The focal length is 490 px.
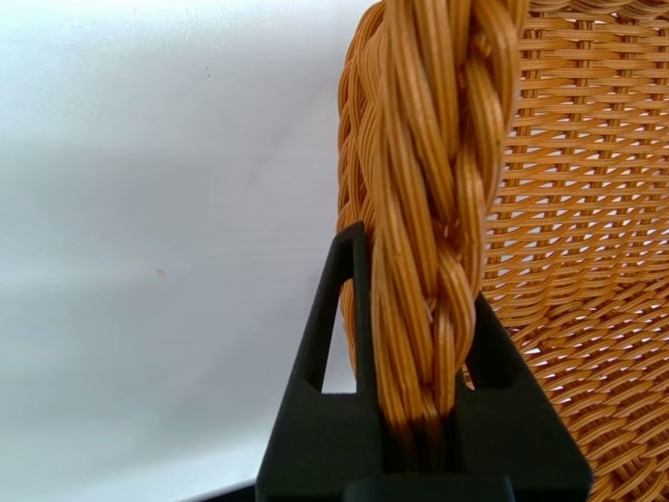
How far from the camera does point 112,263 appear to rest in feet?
0.708

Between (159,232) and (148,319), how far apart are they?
41 mm

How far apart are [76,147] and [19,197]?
0.028 metres

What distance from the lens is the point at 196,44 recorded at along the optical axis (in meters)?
0.211

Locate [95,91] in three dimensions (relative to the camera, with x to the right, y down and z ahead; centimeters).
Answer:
(-9.3, -6.2, 19.6)

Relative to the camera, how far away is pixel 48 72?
0.187 m

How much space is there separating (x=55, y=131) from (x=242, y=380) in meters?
0.148

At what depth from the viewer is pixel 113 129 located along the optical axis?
203mm

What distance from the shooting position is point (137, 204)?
21.5cm

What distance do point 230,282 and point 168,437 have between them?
8.6 cm

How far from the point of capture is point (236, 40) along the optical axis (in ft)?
0.717

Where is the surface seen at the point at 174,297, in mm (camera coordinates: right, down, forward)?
(-75, 22, 234)

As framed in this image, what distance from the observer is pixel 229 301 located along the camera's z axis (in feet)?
0.819

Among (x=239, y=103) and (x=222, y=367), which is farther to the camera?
(x=222, y=367)

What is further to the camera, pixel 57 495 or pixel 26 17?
pixel 57 495

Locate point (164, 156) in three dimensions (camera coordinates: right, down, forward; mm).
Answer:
(-73, -41, 216)

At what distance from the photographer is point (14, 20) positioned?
0.584 feet

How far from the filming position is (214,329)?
0.249 meters

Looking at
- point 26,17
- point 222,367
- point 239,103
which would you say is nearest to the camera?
point 26,17

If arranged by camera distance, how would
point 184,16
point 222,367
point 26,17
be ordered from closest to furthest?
point 26,17 < point 184,16 < point 222,367

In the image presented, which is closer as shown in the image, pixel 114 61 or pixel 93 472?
pixel 114 61

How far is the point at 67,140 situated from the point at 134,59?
4.1cm

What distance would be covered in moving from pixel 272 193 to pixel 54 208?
0.094m
